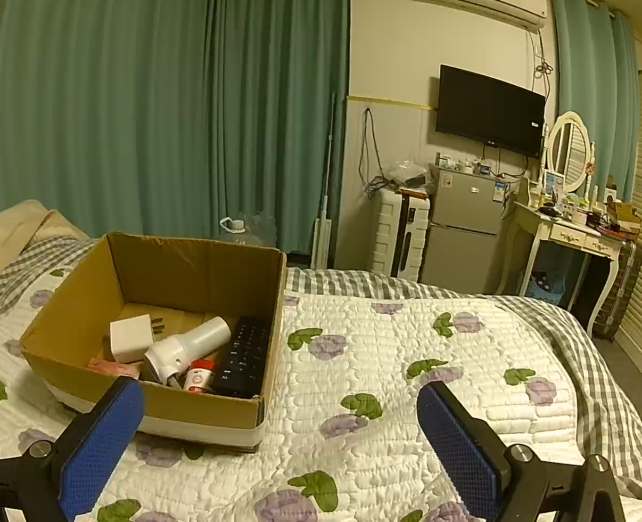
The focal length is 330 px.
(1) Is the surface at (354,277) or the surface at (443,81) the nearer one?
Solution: The surface at (354,277) is nearer.
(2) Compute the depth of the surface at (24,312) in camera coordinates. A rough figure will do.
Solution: The camera is 13in from the surface at (24,312).
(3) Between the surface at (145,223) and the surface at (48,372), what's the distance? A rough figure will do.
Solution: It's about 60in.
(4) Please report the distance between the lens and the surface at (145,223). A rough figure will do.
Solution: Looks like 60in.
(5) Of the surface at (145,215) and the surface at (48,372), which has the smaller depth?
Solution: Looks like the surface at (48,372).
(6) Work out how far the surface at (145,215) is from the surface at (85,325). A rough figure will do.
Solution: Just about 56in.
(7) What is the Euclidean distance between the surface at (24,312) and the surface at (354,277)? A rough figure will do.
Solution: About 20in, straight-line.
